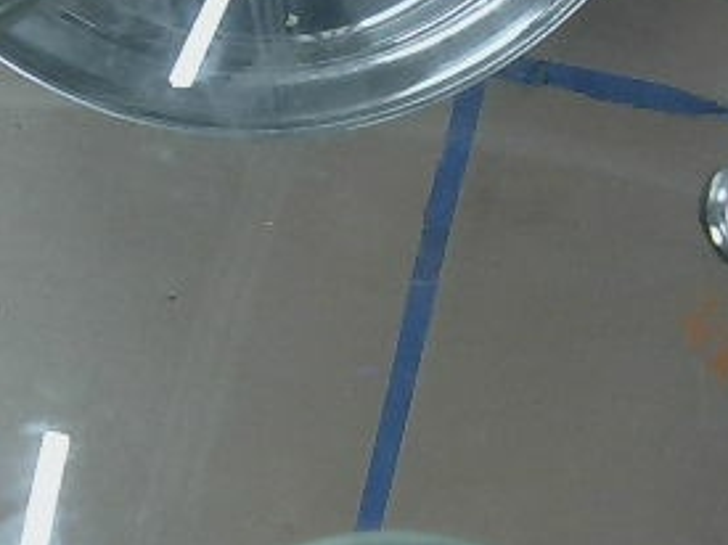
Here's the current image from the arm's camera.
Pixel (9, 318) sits 44.2 cm from the camera.
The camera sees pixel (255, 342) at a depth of 46.7 cm.
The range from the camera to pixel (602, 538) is 48.6 cm.
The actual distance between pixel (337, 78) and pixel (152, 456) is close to 20.2 cm.
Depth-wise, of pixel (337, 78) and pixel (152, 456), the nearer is pixel (337, 78).
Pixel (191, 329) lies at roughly 46.1 cm from the camera.
